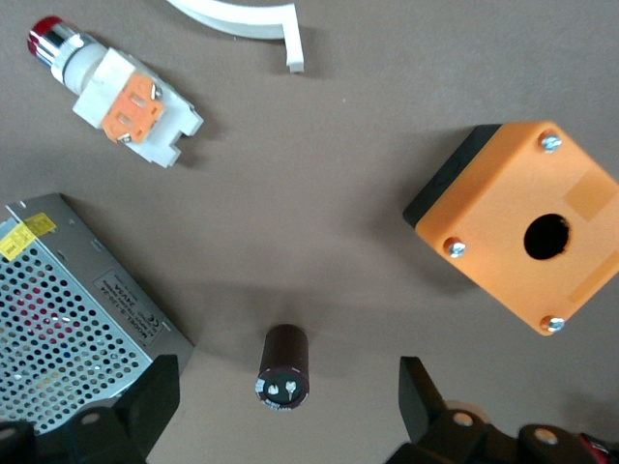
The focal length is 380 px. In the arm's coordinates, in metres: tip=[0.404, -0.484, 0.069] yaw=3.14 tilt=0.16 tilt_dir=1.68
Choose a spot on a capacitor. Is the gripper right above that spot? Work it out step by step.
Capacitor: at (282, 384)
Where the gripper would land: (294, 302)
Error right in the picture ≈ -0.006 m
Error up in the picture ≈ -0.028 m
Picture right, in the arm's axes = (cos(yaw), sin(yaw)) = (cos(3.14), sin(3.14)) = (-1.000, 0.002)
Picture up, in the arm's axes = (-sin(yaw), cos(yaw)) = (-0.002, -1.000)
Move = error right · picture right + error up · picture up = -0.006 · (-1.000, 0.002) + (-0.028) · (-0.002, -1.000) = (0.006, 0.028) m
Goal = tip + move = (0.404, -0.484) + (0.006, 0.028) = (0.410, -0.456) m
Distance to move = √(0.006² + 0.028²) = 0.029 m
Lined up (within 0.02 m)? 0.029 ≥ 0.02, so no
